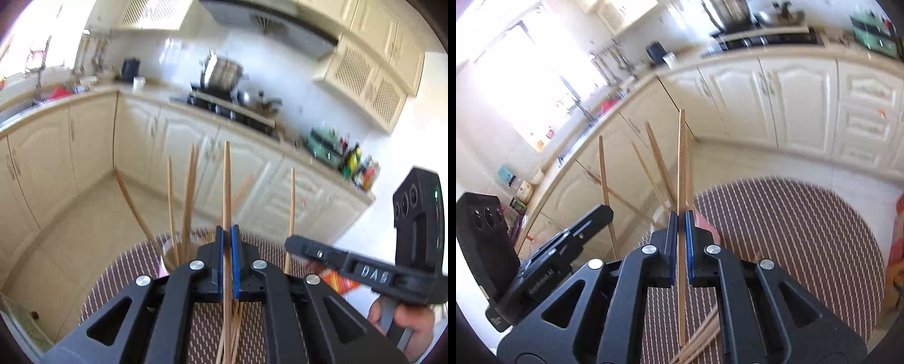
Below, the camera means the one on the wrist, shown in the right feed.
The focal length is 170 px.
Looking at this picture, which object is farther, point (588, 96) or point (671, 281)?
point (588, 96)

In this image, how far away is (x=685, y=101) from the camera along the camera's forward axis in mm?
1257

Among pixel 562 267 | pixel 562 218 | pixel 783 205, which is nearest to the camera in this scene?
pixel 562 267

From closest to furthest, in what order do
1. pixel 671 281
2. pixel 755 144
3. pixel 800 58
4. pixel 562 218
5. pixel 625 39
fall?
pixel 671 281
pixel 800 58
pixel 562 218
pixel 755 144
pixel 625 39

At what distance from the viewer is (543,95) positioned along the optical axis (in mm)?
1100

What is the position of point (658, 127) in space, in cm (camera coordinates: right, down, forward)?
(-17.9, -36.4, 133.4)

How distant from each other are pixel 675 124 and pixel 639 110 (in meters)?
0.377

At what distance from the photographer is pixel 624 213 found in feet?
4.262

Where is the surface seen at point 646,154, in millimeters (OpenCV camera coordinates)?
(-265, -146, 1328)

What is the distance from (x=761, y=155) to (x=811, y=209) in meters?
1.037

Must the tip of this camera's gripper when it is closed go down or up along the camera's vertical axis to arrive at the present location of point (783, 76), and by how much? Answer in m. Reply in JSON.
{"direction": "up", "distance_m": 0.496}

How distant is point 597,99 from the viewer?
55.44 inches

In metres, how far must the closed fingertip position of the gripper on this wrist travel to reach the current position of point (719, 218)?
0.234

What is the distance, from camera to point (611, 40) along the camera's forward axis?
128.1 cm

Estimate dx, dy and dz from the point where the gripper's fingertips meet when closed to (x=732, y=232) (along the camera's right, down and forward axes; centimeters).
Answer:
(10.0, 7.9, 18.0)

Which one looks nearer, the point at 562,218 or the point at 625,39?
the point at 562,218

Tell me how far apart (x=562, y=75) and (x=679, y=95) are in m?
1.202

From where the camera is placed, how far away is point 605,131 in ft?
3.426

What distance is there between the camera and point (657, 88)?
1.229m

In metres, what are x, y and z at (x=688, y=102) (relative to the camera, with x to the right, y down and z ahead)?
(0.063, -0.537, 1.230)

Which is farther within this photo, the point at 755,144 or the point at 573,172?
the point at 755,144

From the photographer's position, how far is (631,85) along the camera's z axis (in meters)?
1.317

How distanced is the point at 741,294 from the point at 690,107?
4.407ft

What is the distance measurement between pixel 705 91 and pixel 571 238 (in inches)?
44.06

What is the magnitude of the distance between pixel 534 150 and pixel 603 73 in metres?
0.977

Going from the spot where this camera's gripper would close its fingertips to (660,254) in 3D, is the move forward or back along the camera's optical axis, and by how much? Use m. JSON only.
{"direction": "back", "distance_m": 0.052}

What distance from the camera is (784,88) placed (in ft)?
2.188
